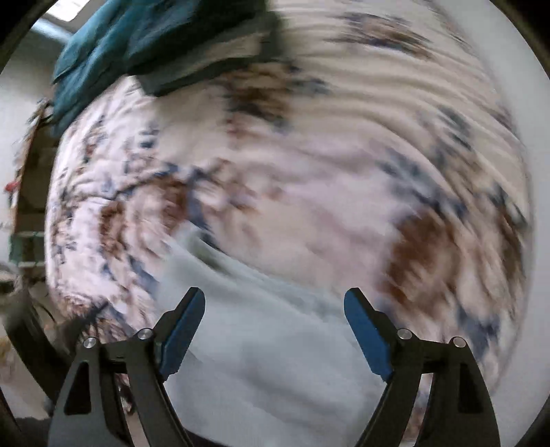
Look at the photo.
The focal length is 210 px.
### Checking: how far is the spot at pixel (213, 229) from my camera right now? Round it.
~28 cm

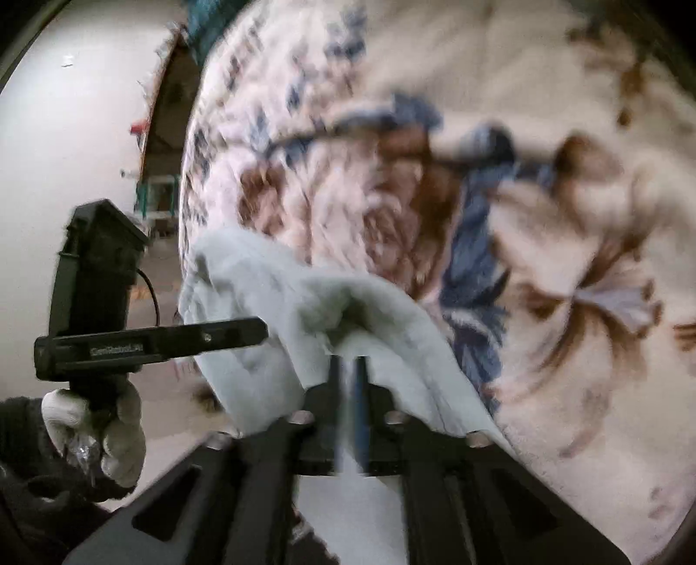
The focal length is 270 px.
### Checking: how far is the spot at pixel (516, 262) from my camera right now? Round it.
~10 cm

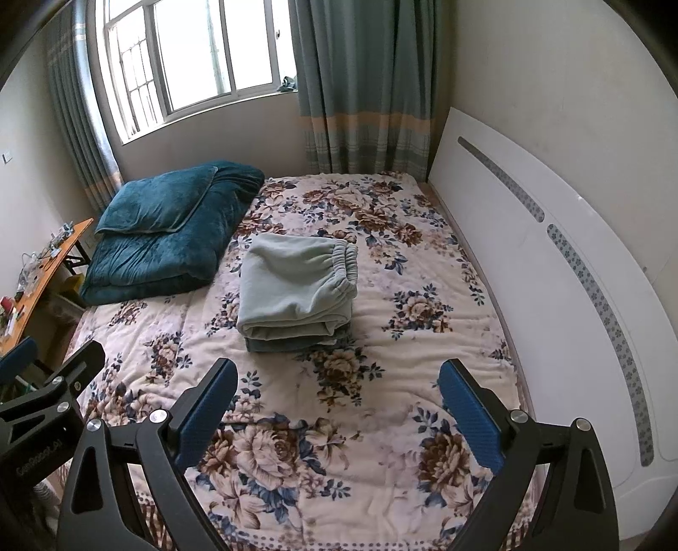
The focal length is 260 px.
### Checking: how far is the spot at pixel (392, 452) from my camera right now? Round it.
~51 cm

